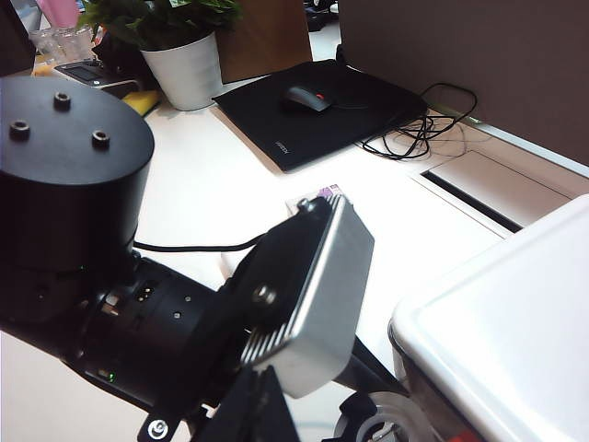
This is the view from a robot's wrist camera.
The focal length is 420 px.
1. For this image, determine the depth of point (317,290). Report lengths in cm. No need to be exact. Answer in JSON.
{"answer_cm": 12}
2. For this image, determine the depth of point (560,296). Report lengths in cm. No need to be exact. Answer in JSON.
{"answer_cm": 21}
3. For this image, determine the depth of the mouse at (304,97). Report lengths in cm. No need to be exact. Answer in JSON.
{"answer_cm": 74}
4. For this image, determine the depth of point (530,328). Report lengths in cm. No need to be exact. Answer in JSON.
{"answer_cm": 20}
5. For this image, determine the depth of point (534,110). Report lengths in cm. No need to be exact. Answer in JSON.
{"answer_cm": 53}
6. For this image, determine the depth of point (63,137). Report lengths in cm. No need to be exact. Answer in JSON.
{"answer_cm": 14}
